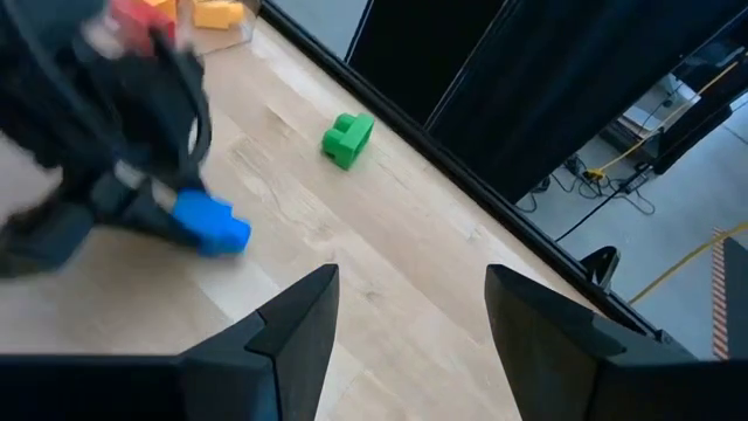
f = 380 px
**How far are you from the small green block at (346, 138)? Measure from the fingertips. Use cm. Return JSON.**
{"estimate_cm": 31.3}

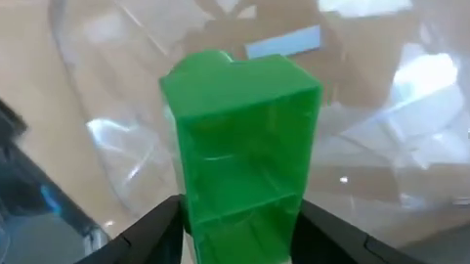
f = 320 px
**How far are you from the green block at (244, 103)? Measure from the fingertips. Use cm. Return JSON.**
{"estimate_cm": 5.3}

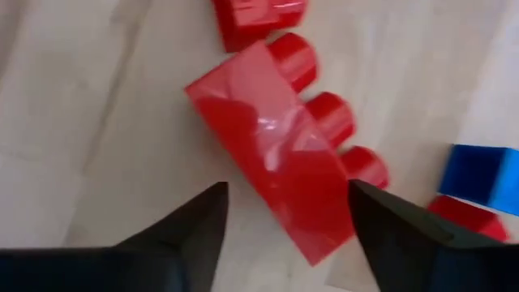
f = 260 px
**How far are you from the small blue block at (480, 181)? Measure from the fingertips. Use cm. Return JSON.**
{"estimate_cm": 10.8}

